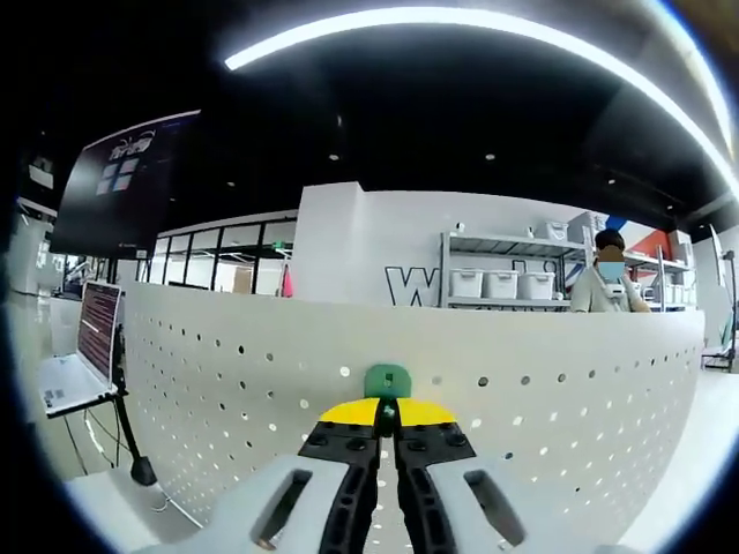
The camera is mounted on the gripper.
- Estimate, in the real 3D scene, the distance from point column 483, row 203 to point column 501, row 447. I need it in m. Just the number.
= 2.886
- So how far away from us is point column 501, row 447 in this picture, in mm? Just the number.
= 107
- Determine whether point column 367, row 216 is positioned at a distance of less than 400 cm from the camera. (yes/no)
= yes
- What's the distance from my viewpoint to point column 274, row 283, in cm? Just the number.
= 352.9
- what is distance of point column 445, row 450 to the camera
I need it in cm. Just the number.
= 6.4
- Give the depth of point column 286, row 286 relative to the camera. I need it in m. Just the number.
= 2.467
